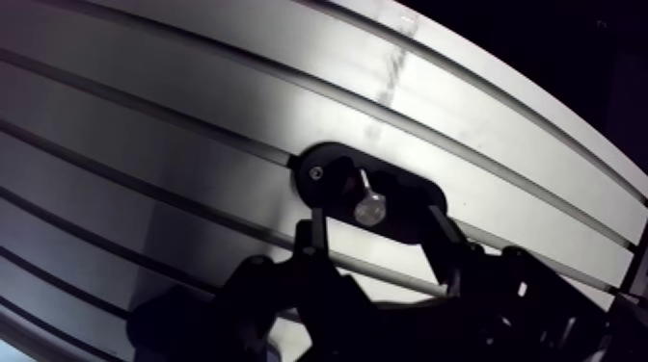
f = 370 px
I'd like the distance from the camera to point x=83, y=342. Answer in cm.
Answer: about 24 cm
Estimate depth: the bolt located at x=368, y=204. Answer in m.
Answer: about 0.18 m
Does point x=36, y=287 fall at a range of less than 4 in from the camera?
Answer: nope
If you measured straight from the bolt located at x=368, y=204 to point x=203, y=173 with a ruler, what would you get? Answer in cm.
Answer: about 11 cm
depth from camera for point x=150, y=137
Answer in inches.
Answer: about 9 in
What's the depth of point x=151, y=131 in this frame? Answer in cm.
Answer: about 22 cm
